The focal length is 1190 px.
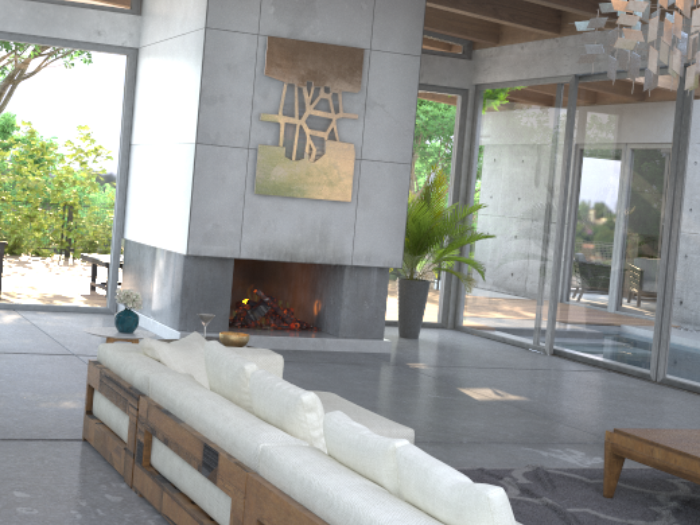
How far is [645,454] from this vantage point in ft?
18.8

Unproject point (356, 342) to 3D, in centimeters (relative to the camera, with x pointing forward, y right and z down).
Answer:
(1072, 5, 71)

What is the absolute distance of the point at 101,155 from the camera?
11.7m

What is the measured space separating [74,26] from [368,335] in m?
4.15

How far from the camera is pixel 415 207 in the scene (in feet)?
43.6

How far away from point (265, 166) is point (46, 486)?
17.7ft

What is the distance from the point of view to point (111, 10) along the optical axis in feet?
38.1

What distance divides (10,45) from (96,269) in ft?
7.76

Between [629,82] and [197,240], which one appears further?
[629,82]

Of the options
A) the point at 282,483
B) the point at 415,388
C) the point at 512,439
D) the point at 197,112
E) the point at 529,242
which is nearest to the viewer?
the point at 282,483

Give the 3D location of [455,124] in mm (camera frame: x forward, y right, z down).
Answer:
(13424, 1168, -1539)

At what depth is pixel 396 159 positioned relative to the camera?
1073 centimetres

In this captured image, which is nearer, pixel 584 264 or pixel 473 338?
pixel 584 264

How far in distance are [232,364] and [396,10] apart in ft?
21.0

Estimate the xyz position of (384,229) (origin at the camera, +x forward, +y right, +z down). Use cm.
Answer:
(1074, 30, -30)

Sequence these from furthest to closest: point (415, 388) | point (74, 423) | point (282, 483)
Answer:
point (415, 388), point (74, 423), point (282, 483)

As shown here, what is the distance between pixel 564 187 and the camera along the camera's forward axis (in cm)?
1184

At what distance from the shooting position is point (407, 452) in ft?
11.3

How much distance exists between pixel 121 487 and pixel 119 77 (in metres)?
7.23

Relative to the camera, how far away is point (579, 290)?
11.7 m

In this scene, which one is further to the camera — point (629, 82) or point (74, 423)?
point (629, 82)

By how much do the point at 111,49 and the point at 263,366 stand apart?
20.7ft

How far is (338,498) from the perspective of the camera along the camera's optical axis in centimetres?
343
